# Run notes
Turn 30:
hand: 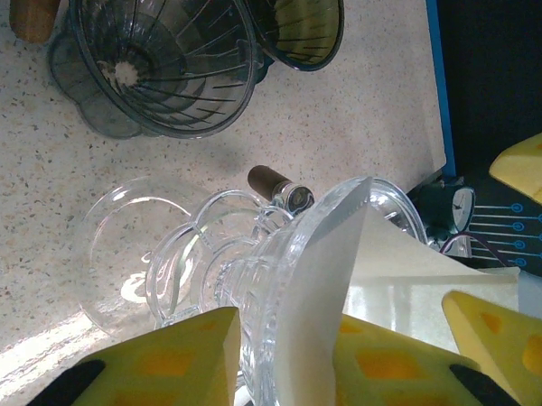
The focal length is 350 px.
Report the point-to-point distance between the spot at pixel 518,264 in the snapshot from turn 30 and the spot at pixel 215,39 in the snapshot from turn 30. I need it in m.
That's roughly 0.695 m.
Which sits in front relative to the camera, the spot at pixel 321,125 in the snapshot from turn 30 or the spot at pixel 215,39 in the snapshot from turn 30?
Looks like the spot at pixel 215,39 in the snapshot from turn 30.
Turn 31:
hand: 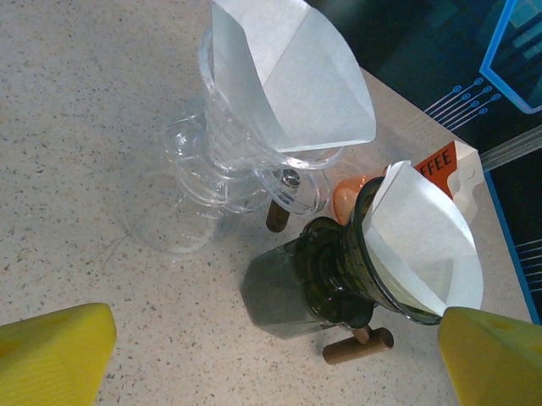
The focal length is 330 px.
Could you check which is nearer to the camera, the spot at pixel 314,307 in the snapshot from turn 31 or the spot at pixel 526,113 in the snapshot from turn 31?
It's the spot at pixel 314,307 in the snapshot from turn 31.
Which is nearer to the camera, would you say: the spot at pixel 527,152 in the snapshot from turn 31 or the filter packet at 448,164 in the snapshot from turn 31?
The filter packet at 448,164 in the snapshot from turn 31 is nearer the lens.
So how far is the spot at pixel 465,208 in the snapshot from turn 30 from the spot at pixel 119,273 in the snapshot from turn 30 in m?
About 0.523 m apart.
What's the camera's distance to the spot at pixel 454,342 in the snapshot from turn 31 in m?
The camera is 0.087 m from the spot at pixel 454,342 in the snapshot from turn 31.
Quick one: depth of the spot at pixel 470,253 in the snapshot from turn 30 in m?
0.712 m or so.
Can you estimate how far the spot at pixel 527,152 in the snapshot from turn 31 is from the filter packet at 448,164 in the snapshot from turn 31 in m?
I get 0.527 m.
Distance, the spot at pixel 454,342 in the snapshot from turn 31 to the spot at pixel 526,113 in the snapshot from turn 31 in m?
Estimated: 0.950 m.
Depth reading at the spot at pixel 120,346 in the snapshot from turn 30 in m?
Depth: 0.069 m.
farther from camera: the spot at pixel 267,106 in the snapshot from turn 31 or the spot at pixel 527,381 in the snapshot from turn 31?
The spot at pixel 267,106 in the snapshot from turn 31 is more distant.
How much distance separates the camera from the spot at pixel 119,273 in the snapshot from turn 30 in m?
It's about 0.248 m away.
